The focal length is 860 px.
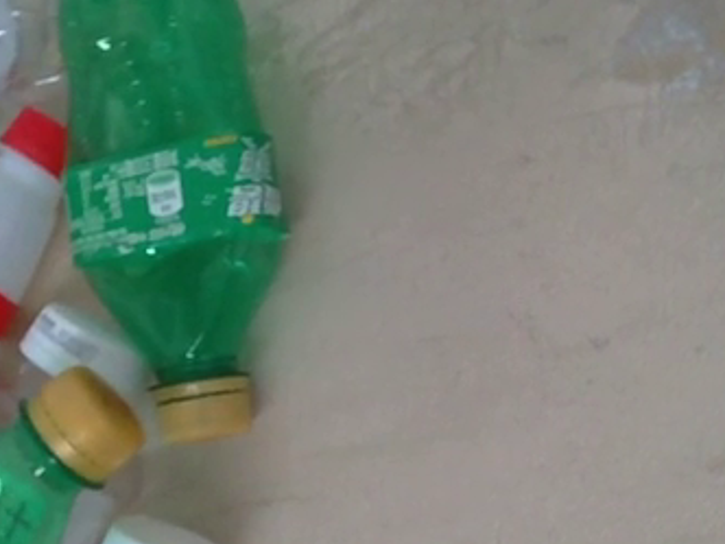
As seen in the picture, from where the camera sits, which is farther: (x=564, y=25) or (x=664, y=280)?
(x=564, y=25)

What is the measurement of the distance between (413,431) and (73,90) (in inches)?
6.09

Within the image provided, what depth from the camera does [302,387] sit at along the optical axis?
28.0 cm

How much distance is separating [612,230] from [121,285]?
6.01 inches

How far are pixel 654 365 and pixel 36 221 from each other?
208mm

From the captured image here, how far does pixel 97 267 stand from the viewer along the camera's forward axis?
272mm

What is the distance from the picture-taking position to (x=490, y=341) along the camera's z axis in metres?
0.267

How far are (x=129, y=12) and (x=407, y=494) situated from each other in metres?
0.174

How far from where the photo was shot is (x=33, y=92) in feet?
1.092

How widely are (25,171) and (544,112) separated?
0.174m

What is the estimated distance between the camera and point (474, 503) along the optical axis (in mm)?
257

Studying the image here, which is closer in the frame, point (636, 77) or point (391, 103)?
point (636, 77)

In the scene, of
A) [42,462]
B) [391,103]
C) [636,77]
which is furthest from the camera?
[391,103]

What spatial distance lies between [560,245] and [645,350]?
4.1 cm

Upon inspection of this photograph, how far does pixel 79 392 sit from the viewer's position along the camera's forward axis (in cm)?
22.1

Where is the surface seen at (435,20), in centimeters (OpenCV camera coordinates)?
(2.4, -8.3, 29.7)

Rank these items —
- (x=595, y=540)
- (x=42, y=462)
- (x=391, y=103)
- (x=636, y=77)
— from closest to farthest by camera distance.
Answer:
1. (x=42, y=462)
2. (x=595, y=540)
3. (x=636, y=77)
4. (x=391, y=103)

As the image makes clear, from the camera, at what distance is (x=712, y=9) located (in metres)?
0.272

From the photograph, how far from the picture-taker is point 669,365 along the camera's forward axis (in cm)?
25.1

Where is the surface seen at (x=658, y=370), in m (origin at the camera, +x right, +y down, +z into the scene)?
(0.087, 0.029, 0.252)

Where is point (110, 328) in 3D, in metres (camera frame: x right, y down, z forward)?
(-0.081, 0.018, 0.273)

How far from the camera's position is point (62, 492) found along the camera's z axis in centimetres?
22.3

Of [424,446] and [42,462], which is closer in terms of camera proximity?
[42,462]
